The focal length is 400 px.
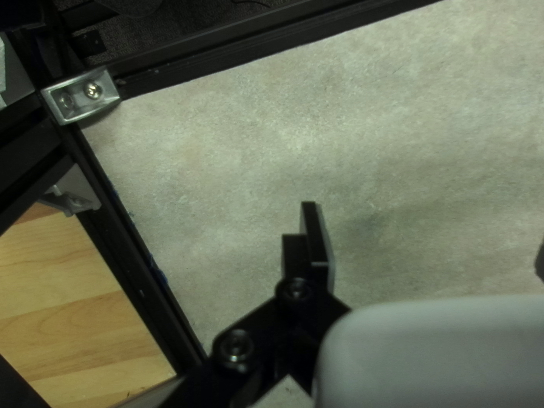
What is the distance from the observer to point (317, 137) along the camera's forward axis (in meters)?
0.24

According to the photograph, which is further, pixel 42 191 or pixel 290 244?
pixel 42 191

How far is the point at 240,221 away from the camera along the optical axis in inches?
10.39

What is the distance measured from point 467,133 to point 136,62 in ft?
0.63

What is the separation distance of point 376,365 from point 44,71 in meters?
0.21

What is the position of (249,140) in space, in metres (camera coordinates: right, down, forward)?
(-0.013, -0.037, 0.236)

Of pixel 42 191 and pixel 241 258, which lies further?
pixel 241 258

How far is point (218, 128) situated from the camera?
0.23m

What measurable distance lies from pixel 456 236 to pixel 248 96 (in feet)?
0.55

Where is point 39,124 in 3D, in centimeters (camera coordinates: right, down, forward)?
(-11.4, -3.9, 19.6)

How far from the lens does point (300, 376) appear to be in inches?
4.26

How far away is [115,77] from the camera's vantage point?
0.22 metres

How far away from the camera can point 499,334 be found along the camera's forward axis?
74 millimetres

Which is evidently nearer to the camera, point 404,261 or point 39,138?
point 39,138

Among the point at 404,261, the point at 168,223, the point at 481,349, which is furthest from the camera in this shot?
the point at 404,261

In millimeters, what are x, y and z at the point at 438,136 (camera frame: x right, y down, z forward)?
(98, -40, 239)

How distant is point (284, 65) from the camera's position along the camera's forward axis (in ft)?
0.70

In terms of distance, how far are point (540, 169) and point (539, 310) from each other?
0.21 meters

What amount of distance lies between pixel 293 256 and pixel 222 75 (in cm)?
12.8

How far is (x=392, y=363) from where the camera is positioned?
0.230ft

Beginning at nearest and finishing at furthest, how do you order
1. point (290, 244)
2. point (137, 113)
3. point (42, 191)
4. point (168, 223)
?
point (290, 244) < point (42, 191) < point (137, 113) < point (168, 223)

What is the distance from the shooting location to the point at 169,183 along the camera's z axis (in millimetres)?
248

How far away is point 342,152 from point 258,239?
0.267ft
